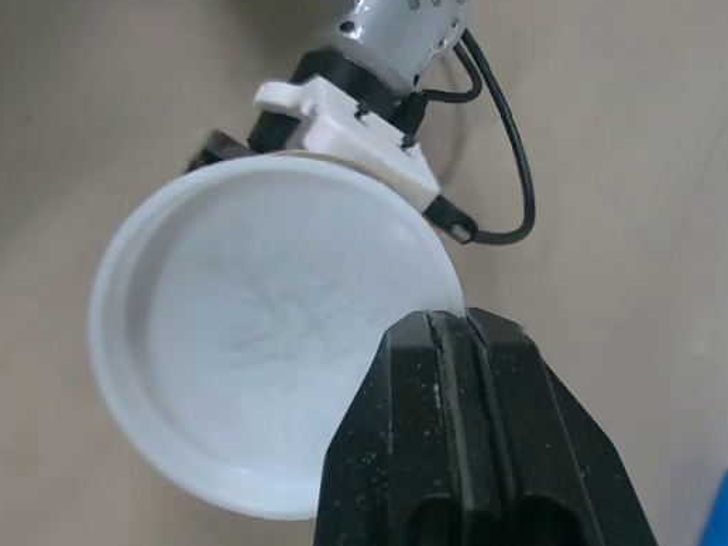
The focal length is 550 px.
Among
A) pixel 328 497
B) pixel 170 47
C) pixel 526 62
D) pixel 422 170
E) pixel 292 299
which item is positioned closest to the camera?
pixel 328 497

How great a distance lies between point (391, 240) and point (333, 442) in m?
0.04

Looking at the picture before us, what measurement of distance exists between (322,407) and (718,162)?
0.42m

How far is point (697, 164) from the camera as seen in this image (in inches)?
15.43

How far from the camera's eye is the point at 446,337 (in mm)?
76

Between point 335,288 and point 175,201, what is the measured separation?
1.27 inches

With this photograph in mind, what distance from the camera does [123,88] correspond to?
245 millimetres

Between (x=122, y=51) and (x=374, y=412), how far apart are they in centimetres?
23.9

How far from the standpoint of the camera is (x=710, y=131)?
15.84 inches

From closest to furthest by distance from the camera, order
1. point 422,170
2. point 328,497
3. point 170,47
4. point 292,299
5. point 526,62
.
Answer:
1. point 328,497
2. point 292,299
3. point 422,170
4. point 170,47
5. point 526,62

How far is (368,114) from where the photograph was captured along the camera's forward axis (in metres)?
0.20

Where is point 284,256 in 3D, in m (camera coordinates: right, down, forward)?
(-0.014, -0.003, 0.101)

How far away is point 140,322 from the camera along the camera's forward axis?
0.10 m

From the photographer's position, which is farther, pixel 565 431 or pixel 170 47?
pixel 170 47

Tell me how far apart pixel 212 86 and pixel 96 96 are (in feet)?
0.16

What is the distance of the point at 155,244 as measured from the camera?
9.2cm

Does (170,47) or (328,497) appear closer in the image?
(328,497)

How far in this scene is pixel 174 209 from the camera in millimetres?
91

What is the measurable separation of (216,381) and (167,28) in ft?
0.69

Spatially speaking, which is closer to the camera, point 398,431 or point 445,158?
point 398,431

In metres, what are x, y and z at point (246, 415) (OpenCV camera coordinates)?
(-0.022, 0.027, 0.106)

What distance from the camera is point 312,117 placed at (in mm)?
179

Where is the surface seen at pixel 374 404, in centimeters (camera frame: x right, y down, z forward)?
(0.1, 1.6, 6.7)
